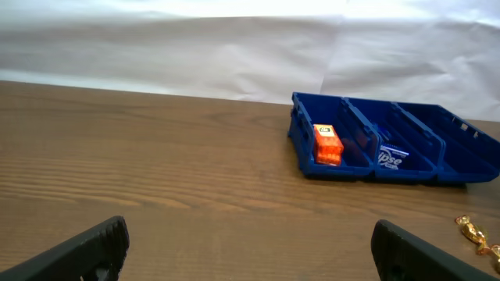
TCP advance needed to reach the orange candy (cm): 29.2
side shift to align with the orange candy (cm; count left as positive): -11.6
